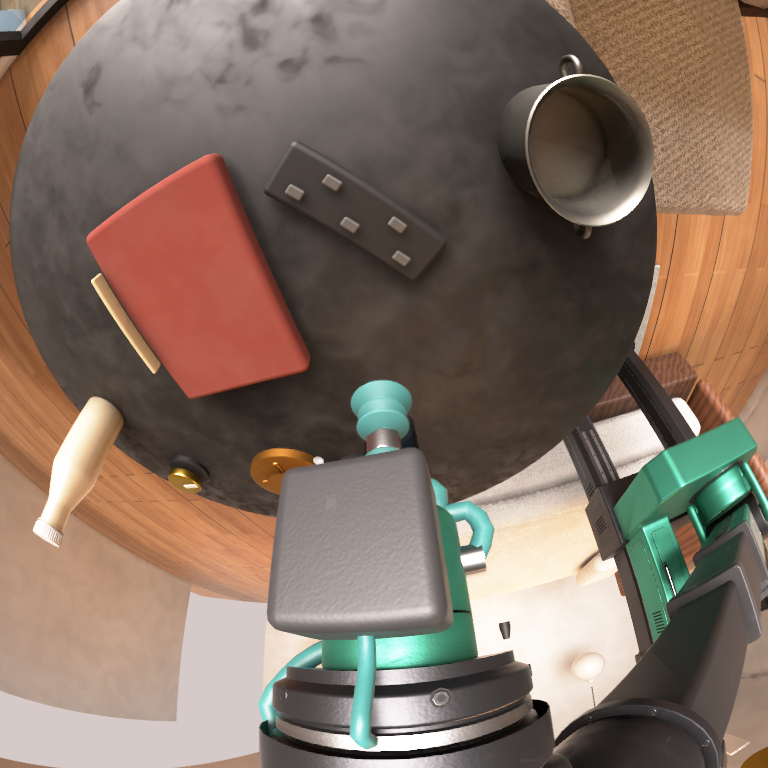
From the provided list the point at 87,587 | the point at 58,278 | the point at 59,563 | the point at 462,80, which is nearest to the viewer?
the point at 462,80

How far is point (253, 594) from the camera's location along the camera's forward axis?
487.6cm

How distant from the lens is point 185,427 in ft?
1.345

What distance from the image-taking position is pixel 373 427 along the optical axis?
0.396ft

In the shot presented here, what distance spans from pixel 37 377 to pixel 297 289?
238.1cm

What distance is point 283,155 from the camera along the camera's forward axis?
0.196 metres

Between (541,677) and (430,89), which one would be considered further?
(541,677)

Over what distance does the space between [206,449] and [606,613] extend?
504.9 cm

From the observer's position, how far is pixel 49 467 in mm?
2056

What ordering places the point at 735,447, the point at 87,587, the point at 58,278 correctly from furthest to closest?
the point at 87,587 > the point at 735,447 > the point at 58,278

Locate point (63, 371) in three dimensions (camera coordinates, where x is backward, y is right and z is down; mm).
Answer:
(-325, -469, -18)

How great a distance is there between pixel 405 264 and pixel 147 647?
6401 mm

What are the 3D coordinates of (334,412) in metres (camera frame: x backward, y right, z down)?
(-0.398, -0.060, 0.034)

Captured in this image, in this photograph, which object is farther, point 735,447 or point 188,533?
point 188,533

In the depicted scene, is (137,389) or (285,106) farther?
(137,389)

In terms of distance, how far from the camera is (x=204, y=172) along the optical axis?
0.601 ft

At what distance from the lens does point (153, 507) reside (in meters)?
2.400

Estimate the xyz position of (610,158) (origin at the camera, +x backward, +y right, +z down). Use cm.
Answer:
(-18.6, 18.9, -18.8)

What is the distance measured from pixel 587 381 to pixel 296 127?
16.82 inches

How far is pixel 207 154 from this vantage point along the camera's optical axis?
193 mm

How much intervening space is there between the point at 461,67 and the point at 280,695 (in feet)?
1.066

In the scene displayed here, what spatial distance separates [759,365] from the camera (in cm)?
150.4

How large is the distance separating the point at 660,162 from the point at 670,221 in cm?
92.8
